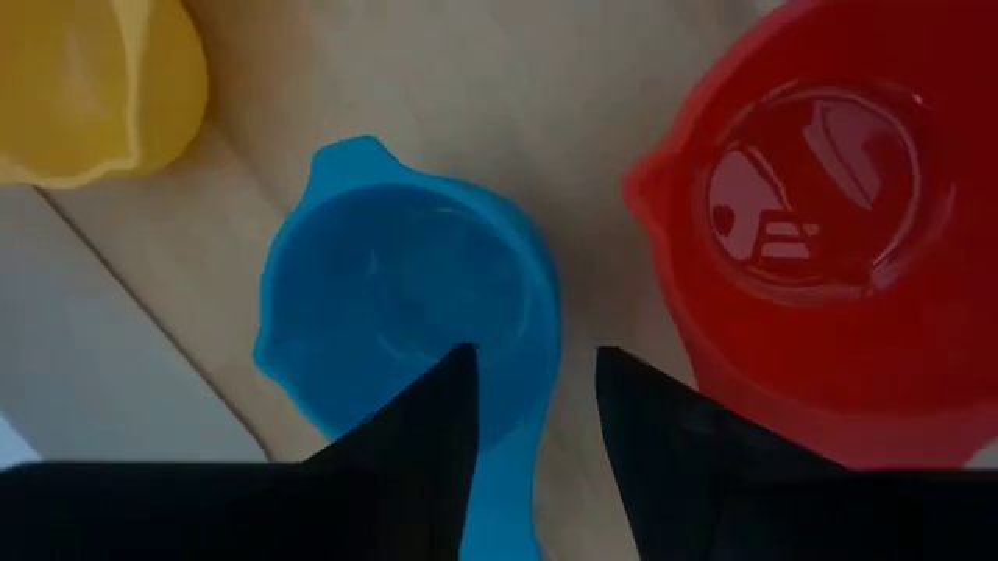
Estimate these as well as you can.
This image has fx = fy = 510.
From the camera's view, does putting your hand on the right side of the yellow cup at x=94, y=78 and pushing move the yellow cup at x=94, y=78 toward the red cup at x=811, y=234? No
If the light blue measuring cup at x=396, y=296 is handed over to where the yellow cup at x=94, y=78 sits, which way does it travel in the image, left or right? Left
Is the red cup at x=811, y=234 lost if only the right half of the frame is kept? No
